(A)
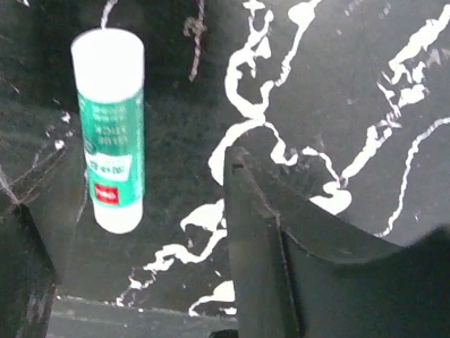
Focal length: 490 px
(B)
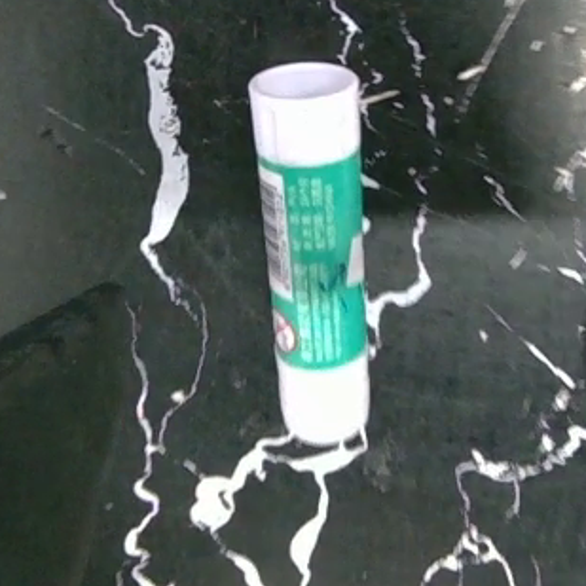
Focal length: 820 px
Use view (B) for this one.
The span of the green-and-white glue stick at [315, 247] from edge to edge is 2 cm.
